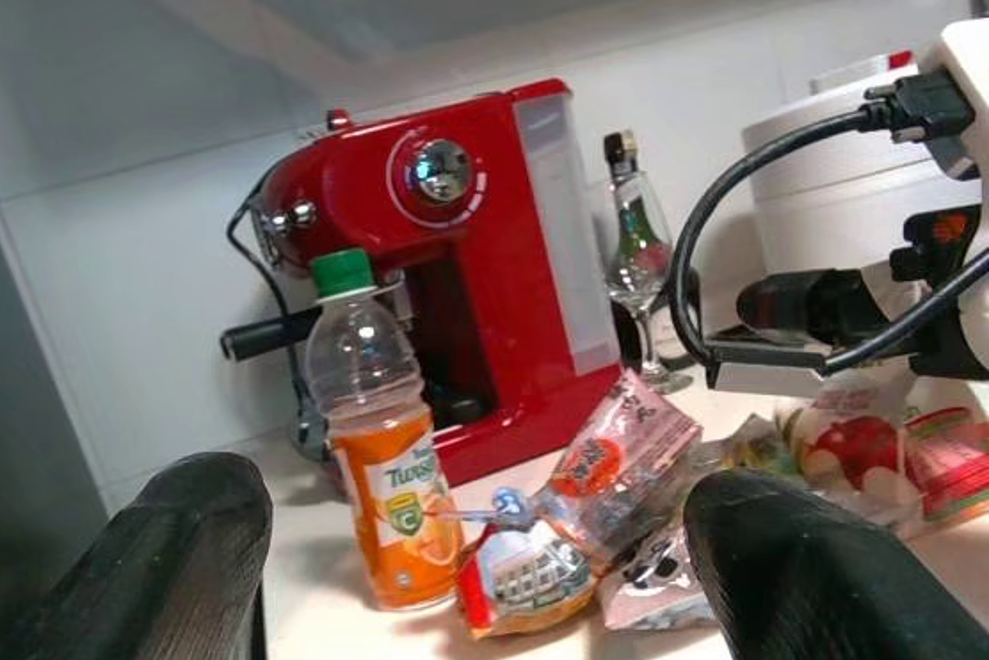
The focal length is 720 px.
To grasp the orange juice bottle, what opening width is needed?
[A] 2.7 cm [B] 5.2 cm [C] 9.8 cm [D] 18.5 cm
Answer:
B
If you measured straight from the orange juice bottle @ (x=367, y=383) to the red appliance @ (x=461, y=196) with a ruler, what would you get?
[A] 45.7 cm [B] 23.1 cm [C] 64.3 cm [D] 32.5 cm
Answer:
B
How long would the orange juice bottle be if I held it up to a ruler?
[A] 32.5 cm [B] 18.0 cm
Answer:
B
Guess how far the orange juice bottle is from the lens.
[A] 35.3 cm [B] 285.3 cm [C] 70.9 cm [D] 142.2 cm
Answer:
A
